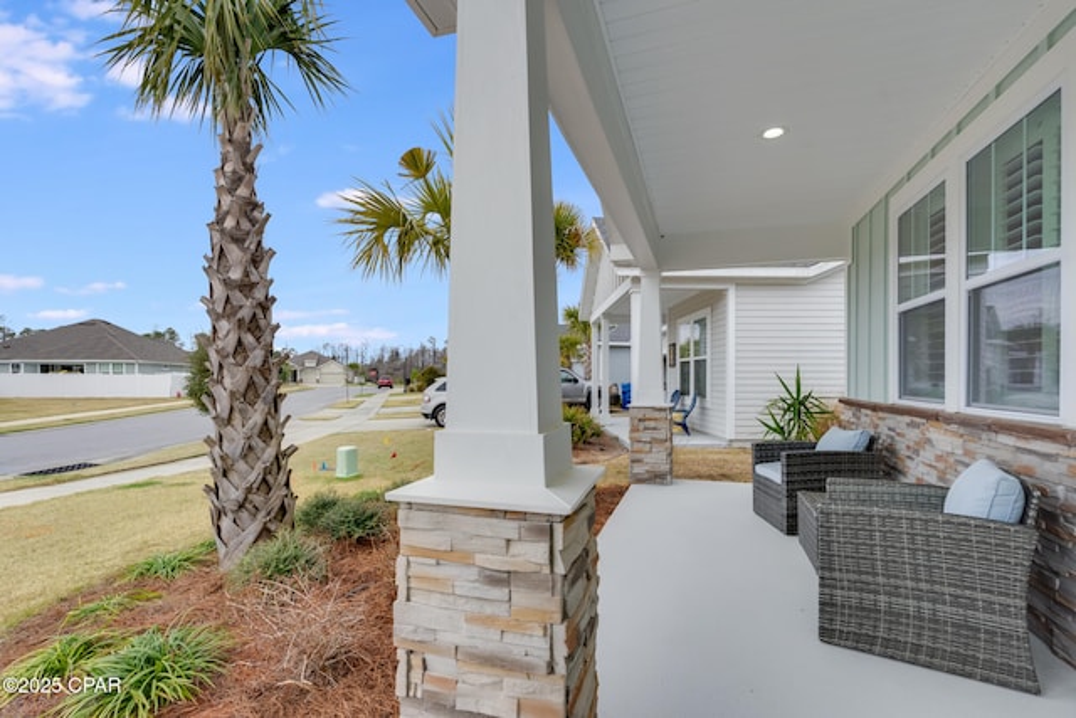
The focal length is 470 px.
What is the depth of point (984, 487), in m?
2.045
